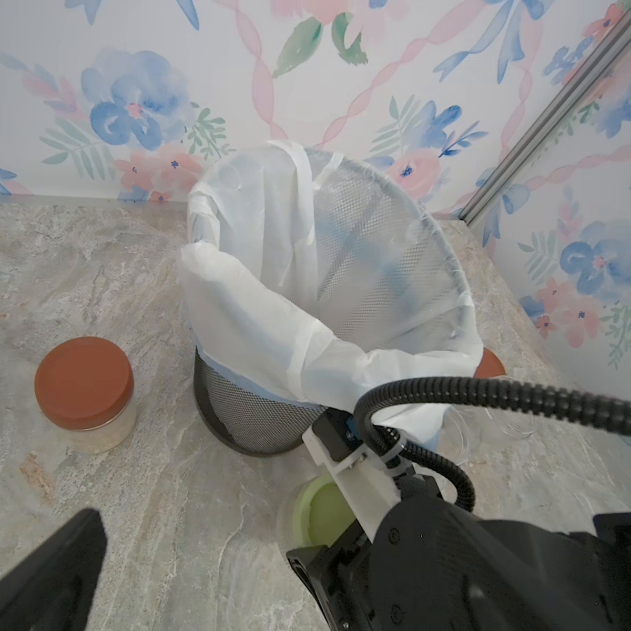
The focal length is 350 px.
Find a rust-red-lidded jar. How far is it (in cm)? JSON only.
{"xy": [84, 386], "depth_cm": 32.5}
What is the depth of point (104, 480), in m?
0.389
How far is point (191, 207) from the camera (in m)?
0.255
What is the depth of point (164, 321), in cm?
50.9
